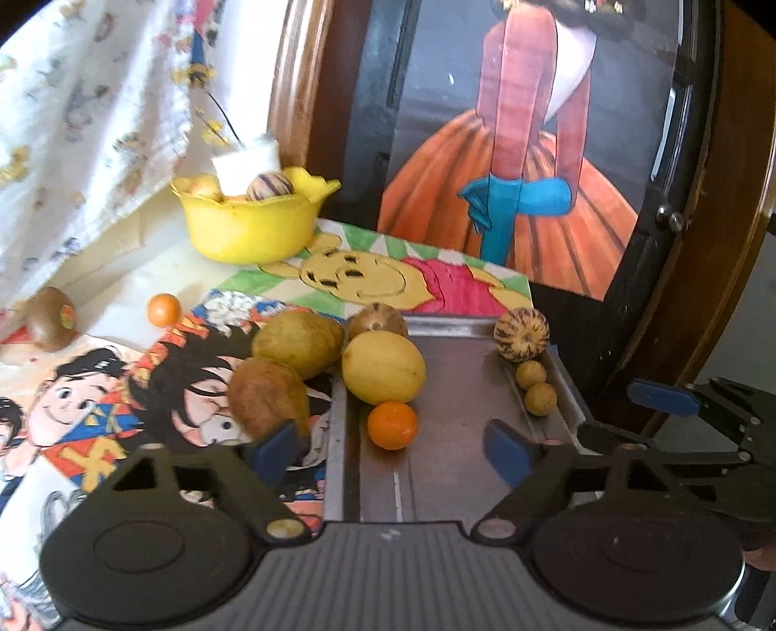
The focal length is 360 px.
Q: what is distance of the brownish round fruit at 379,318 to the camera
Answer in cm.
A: The camera is 29.9 cm from the brownish round fruit at 379,318.
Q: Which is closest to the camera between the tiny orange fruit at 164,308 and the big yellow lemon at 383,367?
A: The big yellow lemon is nearer.
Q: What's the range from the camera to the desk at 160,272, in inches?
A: The camera is 14.8 in from the desk at 160,272.
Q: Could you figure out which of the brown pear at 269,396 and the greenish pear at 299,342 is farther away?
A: The greenish pear is more distant.
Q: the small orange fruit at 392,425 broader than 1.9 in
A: No
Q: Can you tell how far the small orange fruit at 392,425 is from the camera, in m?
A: It's about 0.226 m away.
